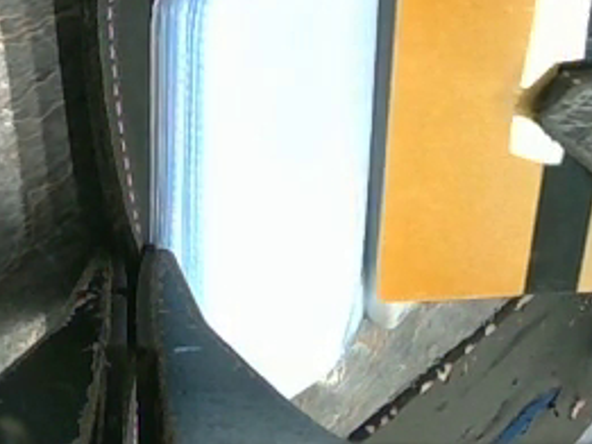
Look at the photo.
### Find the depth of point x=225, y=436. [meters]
0.078 meters.

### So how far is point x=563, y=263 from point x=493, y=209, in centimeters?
2.4 centimeters.

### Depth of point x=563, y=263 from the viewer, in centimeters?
21.4 centimeters.

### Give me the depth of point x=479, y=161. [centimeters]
19.7 centimeters.

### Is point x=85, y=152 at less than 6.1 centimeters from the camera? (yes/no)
No.

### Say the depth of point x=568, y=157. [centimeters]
20.0 centimeters.

